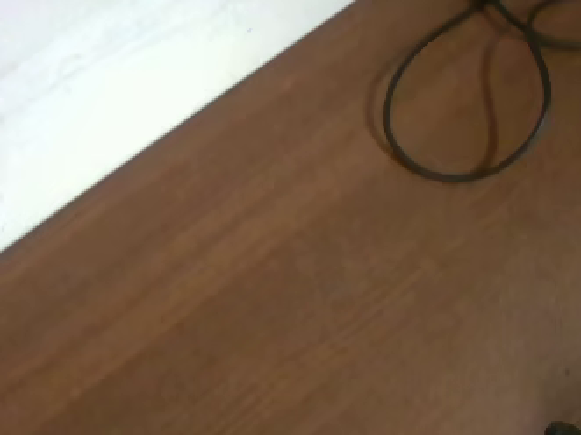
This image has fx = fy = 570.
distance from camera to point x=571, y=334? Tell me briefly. Looks like 16.8 in.
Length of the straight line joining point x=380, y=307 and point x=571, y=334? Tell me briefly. approx 5.6 in
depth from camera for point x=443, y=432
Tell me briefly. About 16.0 in from the camera.
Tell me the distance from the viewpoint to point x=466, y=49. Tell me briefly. Roughly 21.0 in from the viewpoint.
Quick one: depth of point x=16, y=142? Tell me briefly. About 16.1 in.
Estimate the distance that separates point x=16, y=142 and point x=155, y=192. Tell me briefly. My estimate is 4.9 in.
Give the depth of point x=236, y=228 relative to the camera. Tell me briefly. 18.9 in from the camera.
